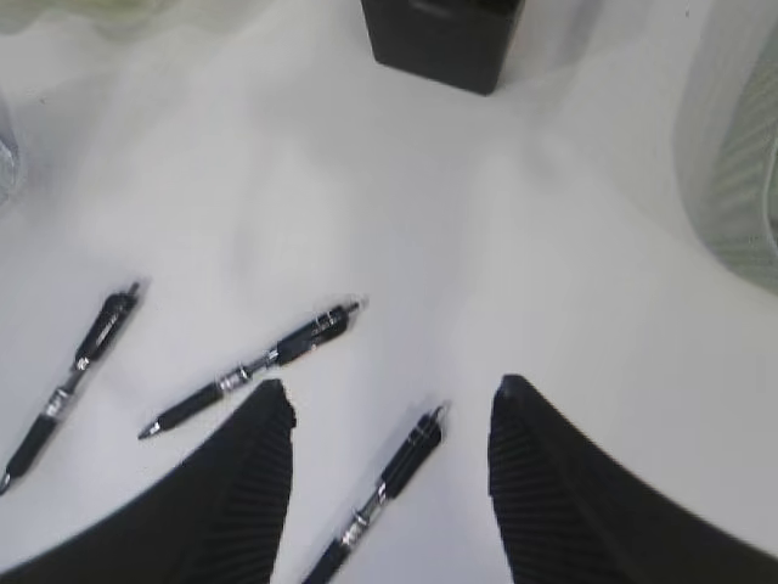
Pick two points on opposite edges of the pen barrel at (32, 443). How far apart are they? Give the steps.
Physical span ≈ 4.1 cm
Endpoints: (11, 476), (50, 417)
Span in the image = sqrt((50 - 11)^2 + (476 - 417)^2) = 71 px
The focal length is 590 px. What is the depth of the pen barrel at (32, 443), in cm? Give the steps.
Distance = focal length * physical span / span in the image = 590 * 4.1 / 71 = 34.1 cm
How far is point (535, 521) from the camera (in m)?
0.090
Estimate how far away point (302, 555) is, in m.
0.337
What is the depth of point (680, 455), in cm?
32.2
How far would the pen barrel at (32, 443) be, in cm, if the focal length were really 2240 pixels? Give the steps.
Distance = focal length * physical span / span in the image = 2240 * 4.1 / 71 = 129.4 cm
